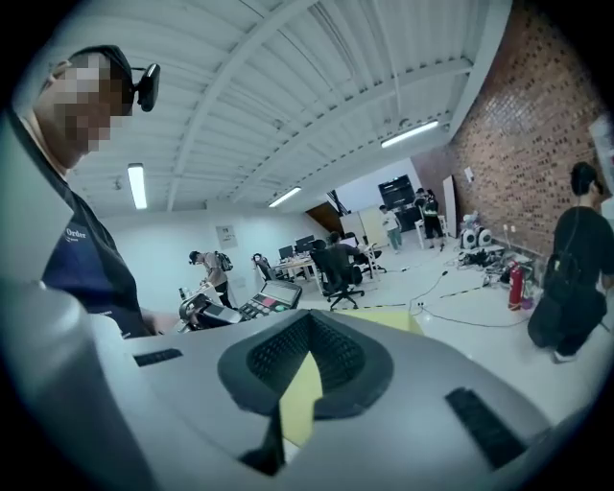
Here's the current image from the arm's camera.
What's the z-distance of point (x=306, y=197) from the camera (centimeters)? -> It's about 499.6cm away.
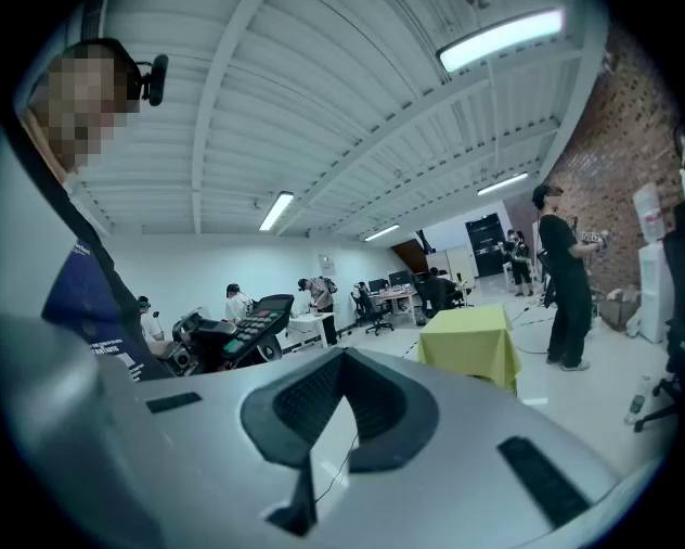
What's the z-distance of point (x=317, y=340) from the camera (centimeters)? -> It's about 415.7cm away.
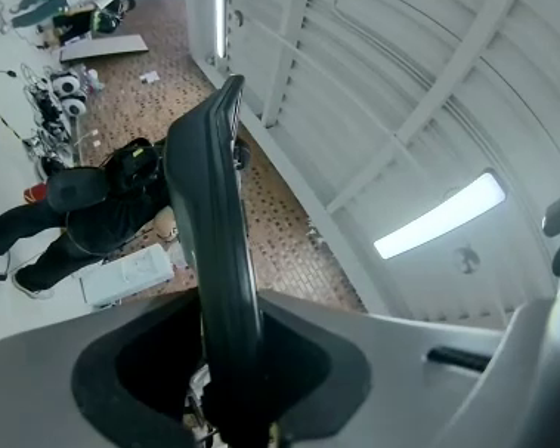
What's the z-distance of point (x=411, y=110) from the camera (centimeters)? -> It's about 170.7cm away.
